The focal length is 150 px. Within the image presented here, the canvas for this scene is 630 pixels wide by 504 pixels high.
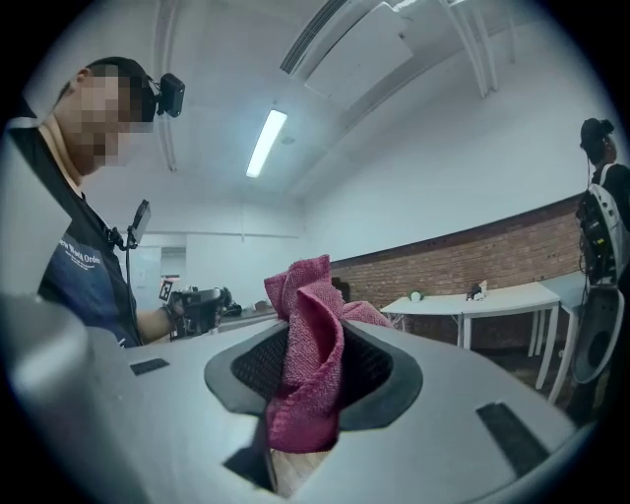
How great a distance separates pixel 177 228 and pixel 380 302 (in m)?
3.818

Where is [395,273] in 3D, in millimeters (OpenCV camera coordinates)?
(1180, 347, 1992)

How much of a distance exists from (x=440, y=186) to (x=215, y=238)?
3.644 m

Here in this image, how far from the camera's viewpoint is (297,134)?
6.470ft

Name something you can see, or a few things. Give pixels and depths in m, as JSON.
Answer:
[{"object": "pot", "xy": [415, 296], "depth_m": 1.494}, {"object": "cloth", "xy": [310, 349], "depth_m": 0.081}]

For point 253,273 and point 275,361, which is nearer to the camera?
point 275,361

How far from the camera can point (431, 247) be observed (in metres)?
1.579

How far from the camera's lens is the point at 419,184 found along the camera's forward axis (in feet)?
5.086

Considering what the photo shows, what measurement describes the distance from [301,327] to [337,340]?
23mm

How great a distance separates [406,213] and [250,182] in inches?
116.38

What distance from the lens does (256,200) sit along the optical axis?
10.415 feet

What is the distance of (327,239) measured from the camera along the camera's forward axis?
9.971 feet

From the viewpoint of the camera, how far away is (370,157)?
2.114 m

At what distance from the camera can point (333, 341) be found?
0.083 metres

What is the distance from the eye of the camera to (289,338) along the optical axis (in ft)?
0.283

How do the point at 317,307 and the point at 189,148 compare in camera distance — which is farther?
the point at 189,148

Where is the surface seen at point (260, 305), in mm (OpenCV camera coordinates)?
(-952, 1009, 2489)

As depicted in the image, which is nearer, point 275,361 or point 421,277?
point 275,361
